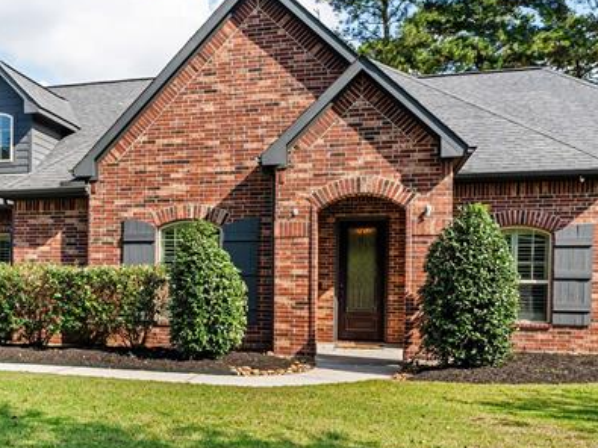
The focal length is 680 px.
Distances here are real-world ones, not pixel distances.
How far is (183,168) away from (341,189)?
3.18 meters

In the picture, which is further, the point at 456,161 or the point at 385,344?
the point at 385,344

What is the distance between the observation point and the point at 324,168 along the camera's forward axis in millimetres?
12648

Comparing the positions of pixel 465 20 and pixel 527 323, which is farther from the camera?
pixel 465 20

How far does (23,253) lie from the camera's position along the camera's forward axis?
574 inches

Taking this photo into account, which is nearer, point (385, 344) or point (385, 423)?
point (385, 423)

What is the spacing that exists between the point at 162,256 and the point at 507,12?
967 inches

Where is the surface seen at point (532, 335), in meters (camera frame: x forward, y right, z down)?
(13.67, 4.24, 2.12)

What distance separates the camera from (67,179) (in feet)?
48.4

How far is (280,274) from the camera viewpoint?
12.7m

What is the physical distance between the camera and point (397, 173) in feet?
41.1

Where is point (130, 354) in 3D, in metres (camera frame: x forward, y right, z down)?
(12.19, -3.13, 2.42)

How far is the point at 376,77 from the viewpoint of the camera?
41.0 ft

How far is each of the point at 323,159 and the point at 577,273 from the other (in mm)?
5054

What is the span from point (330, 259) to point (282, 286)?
261 centimetres

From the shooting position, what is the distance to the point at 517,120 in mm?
16251

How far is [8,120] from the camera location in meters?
16.5

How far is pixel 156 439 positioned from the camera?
6538 millimetres

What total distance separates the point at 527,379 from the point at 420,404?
2743 millimetres

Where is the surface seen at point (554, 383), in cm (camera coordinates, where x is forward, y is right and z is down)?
(1062, 362, 235)

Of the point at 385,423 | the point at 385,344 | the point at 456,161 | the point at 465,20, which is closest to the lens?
the point at 385,423

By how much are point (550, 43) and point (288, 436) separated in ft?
90.1

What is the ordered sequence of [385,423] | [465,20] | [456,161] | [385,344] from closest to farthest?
1. [385,423]
2. [456,161]
3. [385,344]
4. [465,20]
